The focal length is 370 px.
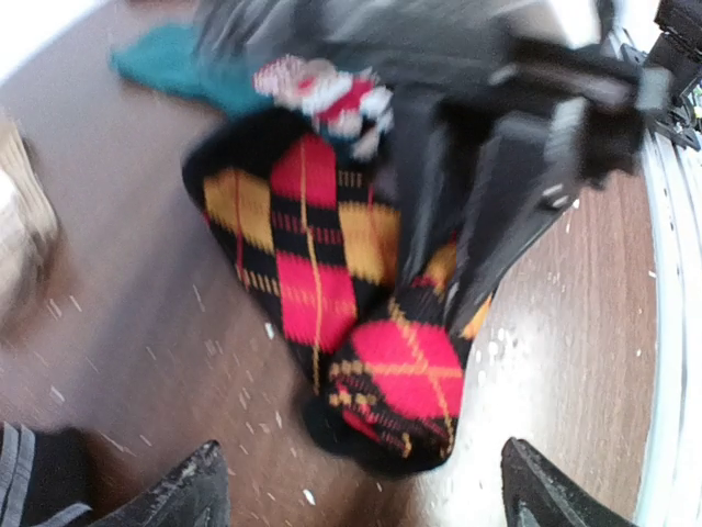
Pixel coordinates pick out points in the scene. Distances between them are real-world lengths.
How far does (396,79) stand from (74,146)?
0.810 ft

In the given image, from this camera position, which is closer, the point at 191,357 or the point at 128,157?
the point at 191,357

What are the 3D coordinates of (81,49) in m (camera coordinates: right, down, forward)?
(-0.314, -0.251, 0.279)

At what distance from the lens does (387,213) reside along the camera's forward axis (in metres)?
0.168

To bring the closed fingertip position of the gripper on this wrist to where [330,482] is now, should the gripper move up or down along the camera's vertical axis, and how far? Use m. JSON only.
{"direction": "down", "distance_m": 0.030}

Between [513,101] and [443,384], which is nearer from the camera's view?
[513,101]

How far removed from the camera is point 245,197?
0.171 meters

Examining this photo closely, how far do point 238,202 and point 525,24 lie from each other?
142 mm

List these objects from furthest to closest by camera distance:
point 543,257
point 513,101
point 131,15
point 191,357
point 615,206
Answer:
point 131,15, point 615,206, point 543,257, point 191,357, point 513,101

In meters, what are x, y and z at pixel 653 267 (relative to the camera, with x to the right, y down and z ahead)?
(0.188, -0.004, 0.186)

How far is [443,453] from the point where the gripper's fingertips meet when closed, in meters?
0.037

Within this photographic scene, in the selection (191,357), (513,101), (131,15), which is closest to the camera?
(513,101)

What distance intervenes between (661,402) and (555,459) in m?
0.079

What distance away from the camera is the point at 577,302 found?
0.563ft

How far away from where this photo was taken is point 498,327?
0.163m

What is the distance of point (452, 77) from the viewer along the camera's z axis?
0.324ft

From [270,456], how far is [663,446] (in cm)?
19.7

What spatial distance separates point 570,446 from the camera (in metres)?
0.138

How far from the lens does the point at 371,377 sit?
0.365 feet

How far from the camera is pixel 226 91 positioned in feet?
0.706

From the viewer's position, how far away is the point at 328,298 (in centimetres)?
15.0

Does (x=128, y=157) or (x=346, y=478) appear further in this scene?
(x=128, y=157)

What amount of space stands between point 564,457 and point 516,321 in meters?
0.070

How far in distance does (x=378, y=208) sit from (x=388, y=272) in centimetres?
3.7

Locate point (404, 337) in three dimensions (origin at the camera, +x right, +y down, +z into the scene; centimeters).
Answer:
(1.4, 2.0, 11.7)

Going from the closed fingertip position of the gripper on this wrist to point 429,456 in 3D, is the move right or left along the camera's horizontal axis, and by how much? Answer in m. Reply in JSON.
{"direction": "right", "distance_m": 0.024}

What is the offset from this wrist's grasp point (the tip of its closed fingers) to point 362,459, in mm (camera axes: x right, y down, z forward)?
(0, 22, 41)
